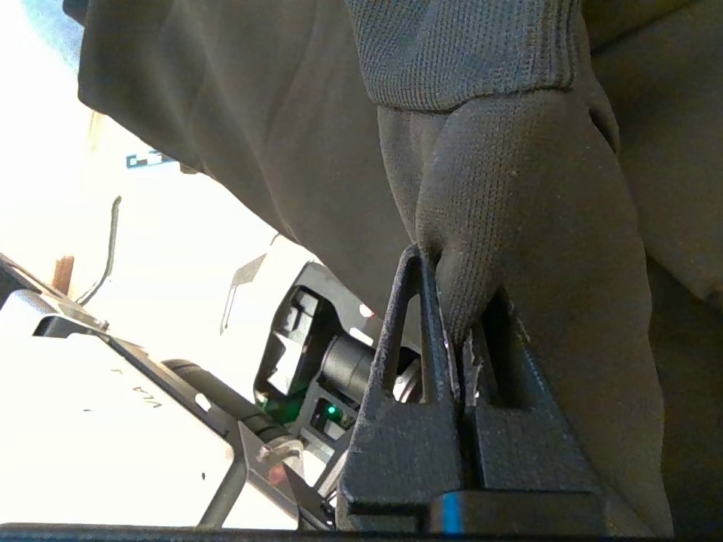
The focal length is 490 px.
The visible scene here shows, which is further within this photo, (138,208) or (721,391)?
(138,208)

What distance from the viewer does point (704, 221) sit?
0.182m

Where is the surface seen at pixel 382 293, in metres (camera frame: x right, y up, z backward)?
(0.012, -0.012, -0.266)

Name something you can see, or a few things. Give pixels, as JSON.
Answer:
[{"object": "black fabric", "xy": [535, 188]}]

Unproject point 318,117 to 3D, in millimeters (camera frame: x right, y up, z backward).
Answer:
(-22, 82, -261)

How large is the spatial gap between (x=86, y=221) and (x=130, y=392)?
127.2cm

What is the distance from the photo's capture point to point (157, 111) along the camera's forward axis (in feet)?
1.189

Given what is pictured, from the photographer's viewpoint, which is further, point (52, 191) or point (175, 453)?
point (52, 191)

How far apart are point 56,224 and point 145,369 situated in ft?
4.204

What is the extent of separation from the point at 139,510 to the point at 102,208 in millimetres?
1333

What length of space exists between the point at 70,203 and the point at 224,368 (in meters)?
0.929

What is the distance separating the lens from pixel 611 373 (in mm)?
151

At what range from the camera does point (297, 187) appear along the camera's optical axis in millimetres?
282

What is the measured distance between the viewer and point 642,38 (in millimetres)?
190

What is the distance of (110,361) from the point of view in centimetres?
44.7

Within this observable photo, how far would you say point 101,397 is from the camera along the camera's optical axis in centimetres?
40.5

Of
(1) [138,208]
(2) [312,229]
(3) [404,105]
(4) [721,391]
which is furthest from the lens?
(1) [138,208]

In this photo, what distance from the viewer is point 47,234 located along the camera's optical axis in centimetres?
149.5
